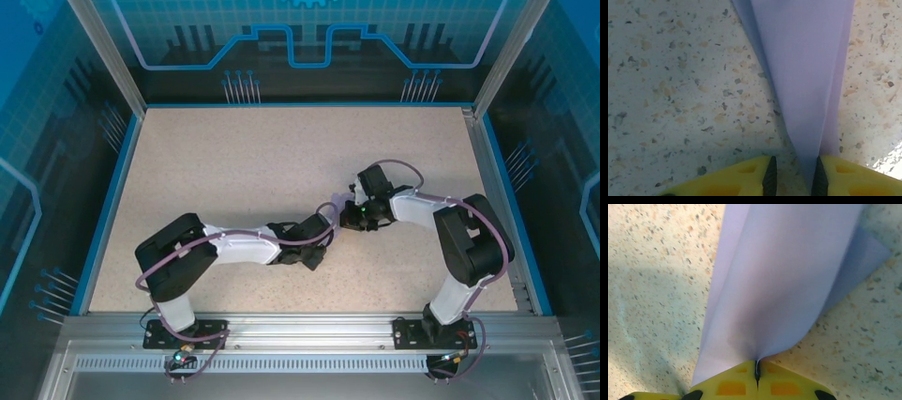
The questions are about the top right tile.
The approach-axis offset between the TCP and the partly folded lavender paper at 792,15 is 1.1 in.
